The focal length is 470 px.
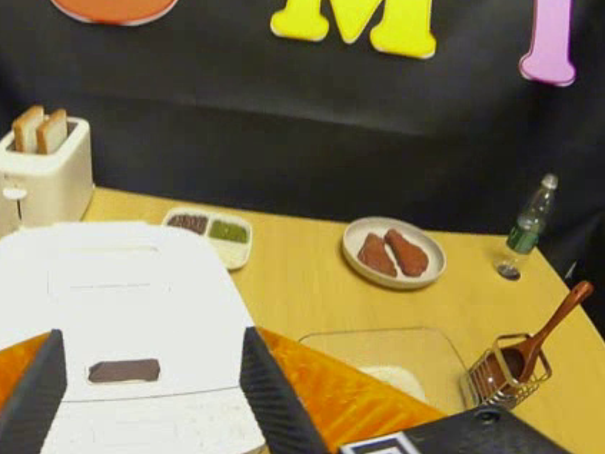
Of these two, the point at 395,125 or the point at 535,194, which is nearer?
the point at 535,194

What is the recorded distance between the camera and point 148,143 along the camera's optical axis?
2.785 feet

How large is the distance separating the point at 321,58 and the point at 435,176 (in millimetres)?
390

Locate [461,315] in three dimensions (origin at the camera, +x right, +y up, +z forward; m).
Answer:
(0.256, -0.165, 0.686)

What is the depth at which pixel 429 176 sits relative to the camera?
98.4cm

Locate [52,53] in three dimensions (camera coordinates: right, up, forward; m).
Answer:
(-0.475, 0.374, 0.722)

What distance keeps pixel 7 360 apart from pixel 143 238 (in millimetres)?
297

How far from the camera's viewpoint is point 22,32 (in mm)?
677

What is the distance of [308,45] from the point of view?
2.632 feet

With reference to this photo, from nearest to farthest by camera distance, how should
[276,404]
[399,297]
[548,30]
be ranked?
[276,404]
[399,297]
[548,30]

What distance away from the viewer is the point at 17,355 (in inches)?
4.55

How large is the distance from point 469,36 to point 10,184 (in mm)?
890

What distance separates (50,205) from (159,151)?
1.112ft

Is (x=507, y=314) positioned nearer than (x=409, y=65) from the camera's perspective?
Yes

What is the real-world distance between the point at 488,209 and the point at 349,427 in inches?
40.31

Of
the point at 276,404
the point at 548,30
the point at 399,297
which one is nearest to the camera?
the point at 276,404

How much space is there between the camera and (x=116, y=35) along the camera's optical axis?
733mm

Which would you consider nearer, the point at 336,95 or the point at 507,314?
the point at 507,314

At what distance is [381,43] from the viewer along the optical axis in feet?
2.68

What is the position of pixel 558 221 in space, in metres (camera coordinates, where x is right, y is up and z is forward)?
(0.617, -0.020, 0.970)

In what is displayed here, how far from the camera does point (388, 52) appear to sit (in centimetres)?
82.8

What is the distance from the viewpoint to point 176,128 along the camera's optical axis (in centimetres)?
84.3

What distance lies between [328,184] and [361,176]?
7.3cm
